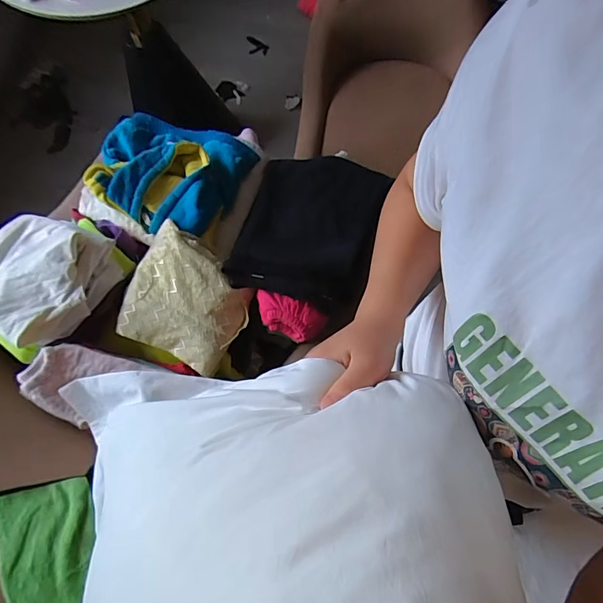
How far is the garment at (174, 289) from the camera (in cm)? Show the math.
Opposite edges: (198, 240), (138, 342)
Real span ≈ 22.5 cm
Apparent span = √((198 − 138)² + (342 − 240)²) = 118 px
Focal length ≈ 410 px
Depth = focal length × real span ÷ apparent span = 410 × 22.5 ÷ 118 = 78.2 cm
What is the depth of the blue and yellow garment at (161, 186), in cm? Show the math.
Opposite edges: (84, 174), (250, 174)
Real span ≈ 33.6 cm
Apparent span = 250 − 84 = 166 px
Depth = focal length × real span ÷ apparent span = 410 × 33.6 ÷ 166 = 83.0 cm
